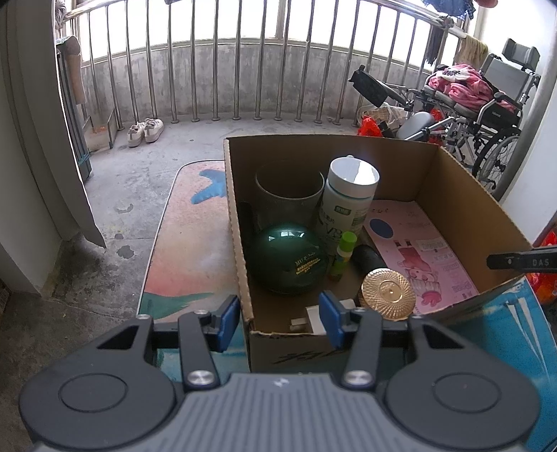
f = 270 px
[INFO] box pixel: (467,194)
